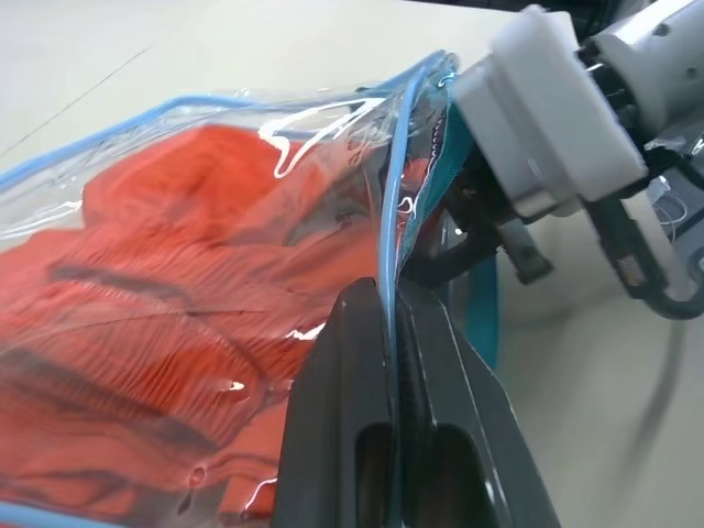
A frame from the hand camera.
Is it the spot at pixel (413,472) or the spot at pixel (514,156) that's farther from the camera?
1) the spot at pixel (514,156)
2) the spot at pixel (413,472)
=> 1
Estimate the distance between the camera and the spot at pixel (400,510).
1) 107 mm
2) 170 mm
3) 270 mm
4) 68 mm
=> 4
Determine whether the spot at pixel (513,222) or the spot at pixel (601,107) is closer to the camera.
1) the spot at pixel (601,107)
2) the spot at pixel (513,222)
=> 1
I want to know how far the spot at pixel (601,107) is from the spot at pixel (513,222).
1) 55 mm
2) 525 mm
3) 117 mm
4) 248 mm
=> 1
Tell me the distance from the viewpoint to the spot at pixel (611,116).
1) 58 mm
2) 103 mm
=> 2
